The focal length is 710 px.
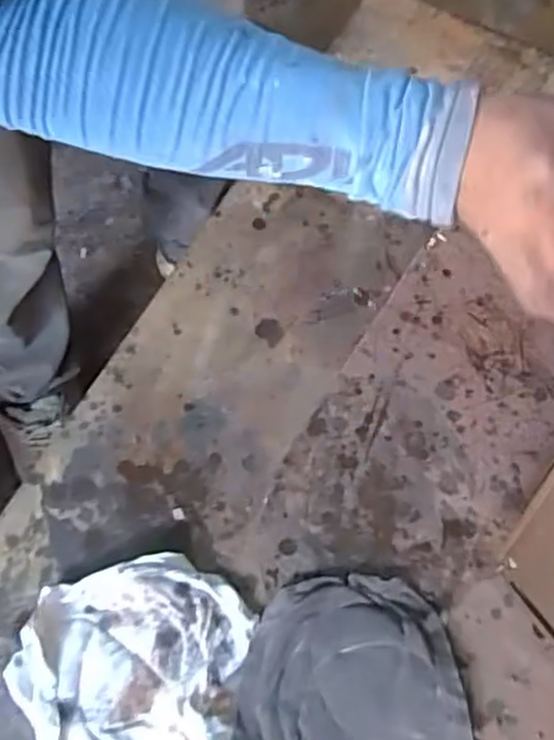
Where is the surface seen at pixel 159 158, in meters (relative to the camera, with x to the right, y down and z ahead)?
(-0.054, -0.099, 0.335)

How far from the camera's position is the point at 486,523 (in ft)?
1.862

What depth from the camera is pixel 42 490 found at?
0.608 m

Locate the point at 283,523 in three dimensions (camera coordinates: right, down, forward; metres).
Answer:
(0.006, 0.121, 0.571)

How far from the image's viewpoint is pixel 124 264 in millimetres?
1169

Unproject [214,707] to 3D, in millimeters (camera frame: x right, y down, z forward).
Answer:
(-43, 240, 526)

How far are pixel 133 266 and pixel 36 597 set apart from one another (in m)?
0.686

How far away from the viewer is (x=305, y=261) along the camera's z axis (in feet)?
2.192

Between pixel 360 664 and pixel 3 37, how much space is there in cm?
45.1

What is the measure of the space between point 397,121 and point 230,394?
359 millimetres

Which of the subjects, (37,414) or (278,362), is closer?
(278,362)

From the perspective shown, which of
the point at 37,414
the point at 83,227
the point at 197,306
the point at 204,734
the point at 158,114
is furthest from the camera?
the point at 83,227

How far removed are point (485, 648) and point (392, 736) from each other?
94 millimetres

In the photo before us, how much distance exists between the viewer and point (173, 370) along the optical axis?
0.635 meters

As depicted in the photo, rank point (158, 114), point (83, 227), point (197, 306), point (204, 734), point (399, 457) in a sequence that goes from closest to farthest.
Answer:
point (158, 114) < point (204, 734) < point (399, 457) < point (197, 306) < point (83, 227)

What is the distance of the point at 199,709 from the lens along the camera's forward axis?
0.525 meters

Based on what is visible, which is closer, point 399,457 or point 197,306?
point 399,457

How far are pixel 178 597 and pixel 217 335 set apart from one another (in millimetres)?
223

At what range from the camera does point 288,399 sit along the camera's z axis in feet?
2.016

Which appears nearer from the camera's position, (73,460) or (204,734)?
(204,734)

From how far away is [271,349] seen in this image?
635 millimetres

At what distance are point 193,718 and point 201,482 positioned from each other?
0.564 ft

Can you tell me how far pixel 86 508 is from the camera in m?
0.599
